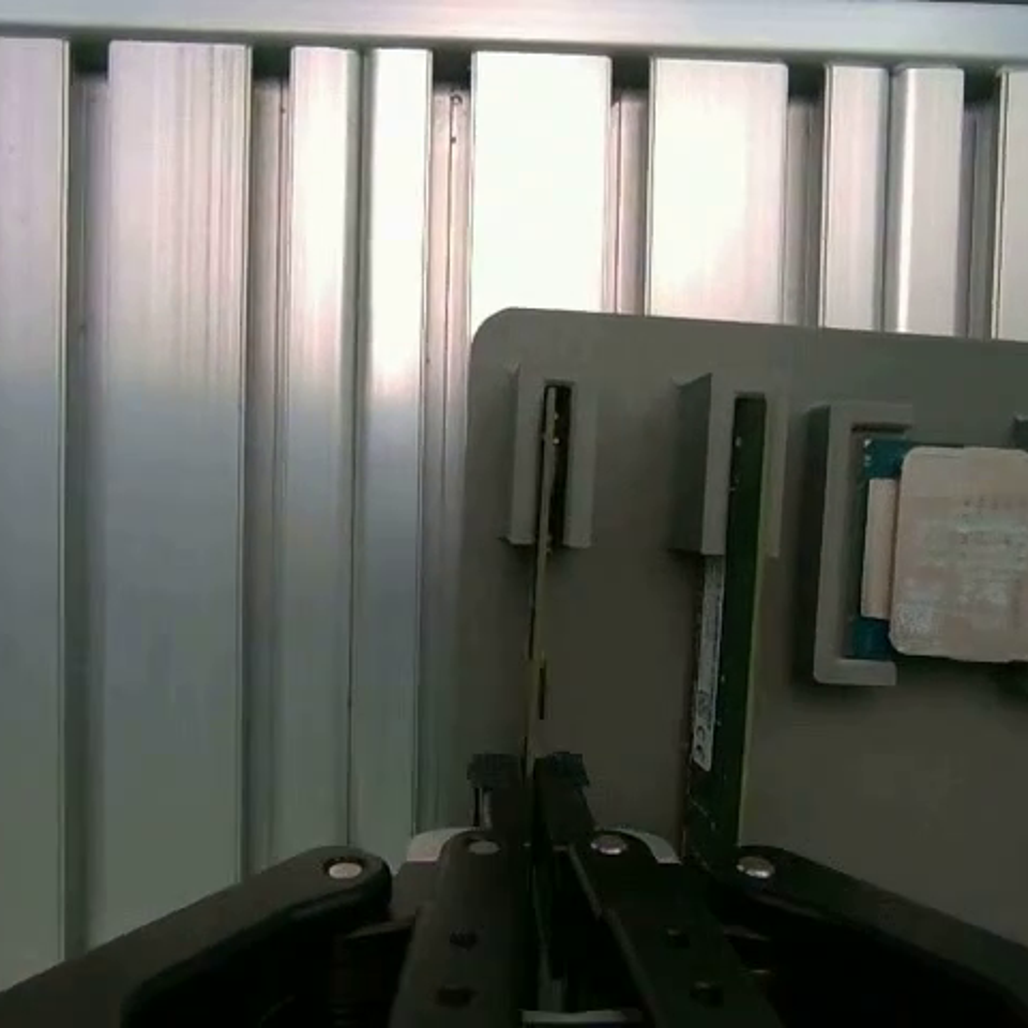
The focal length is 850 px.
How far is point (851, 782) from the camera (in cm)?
18.4
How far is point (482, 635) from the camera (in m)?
0.18
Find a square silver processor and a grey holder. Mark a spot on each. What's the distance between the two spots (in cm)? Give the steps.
Square silver processor: pixel (981, 553), depth ~ 17.0 cm
Grey holder: pixel (635, 667), depth ~ 18.2 cm
Offset across the image ~ 7.3 cm
Depth offset = 18.2 - 17.0 = 1.2 cm
Total distance = sqrt(offset across the image**2 + depth offset**2) = sqrt(7.3**2 + 1.2**2) = 7.4 cm
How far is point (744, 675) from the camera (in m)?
0.16
